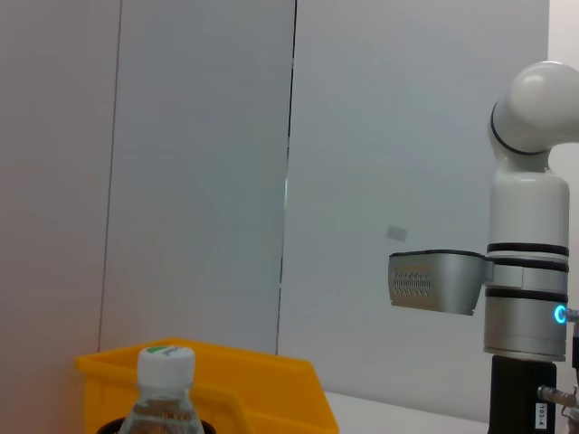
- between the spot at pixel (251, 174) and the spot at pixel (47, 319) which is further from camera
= spot at pixel (251, 174)
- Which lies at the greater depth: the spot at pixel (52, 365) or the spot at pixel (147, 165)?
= spot at pixel (147, 165)
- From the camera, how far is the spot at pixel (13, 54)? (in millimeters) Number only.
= 487
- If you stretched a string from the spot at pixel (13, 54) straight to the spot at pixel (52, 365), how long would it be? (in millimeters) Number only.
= 291
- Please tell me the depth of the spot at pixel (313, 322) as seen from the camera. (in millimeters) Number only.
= 920
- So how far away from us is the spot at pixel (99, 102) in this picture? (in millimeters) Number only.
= 577
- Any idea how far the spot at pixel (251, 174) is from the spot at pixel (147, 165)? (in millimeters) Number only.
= 235
